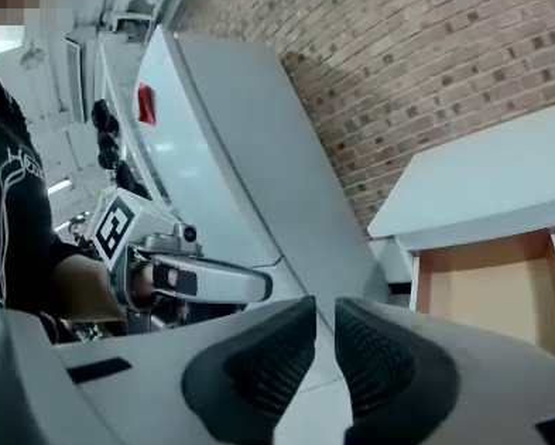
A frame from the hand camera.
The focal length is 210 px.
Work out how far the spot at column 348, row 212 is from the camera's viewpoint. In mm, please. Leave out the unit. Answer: 1028
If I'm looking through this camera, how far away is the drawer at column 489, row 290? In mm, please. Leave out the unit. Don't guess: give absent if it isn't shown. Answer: 331
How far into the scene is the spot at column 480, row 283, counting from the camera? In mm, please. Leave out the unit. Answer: 353
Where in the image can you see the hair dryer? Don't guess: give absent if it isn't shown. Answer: absent
